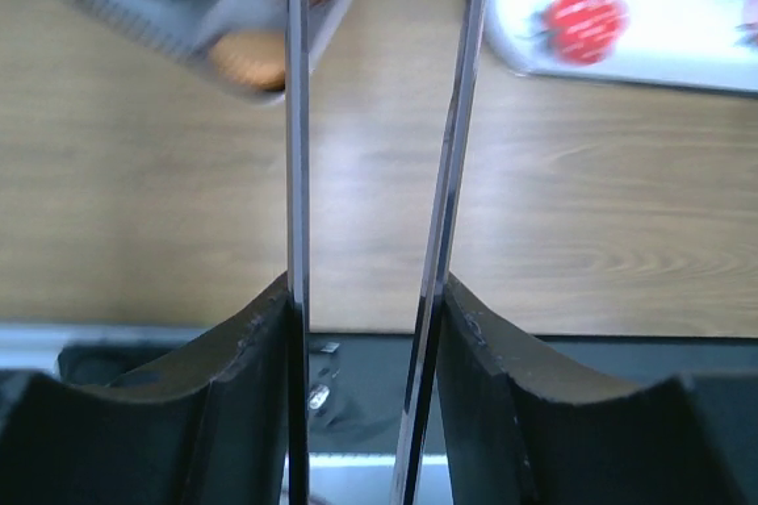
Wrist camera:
A crop window starts centred on the image; to bring it closer to the container at x=93, y=11, should it slide right or left?
left
In normalised coordinates running from -1 at the right edge to +1 at the left edge, is the container at x=93, y=11's horizontal coordinate negative or positive?
positive
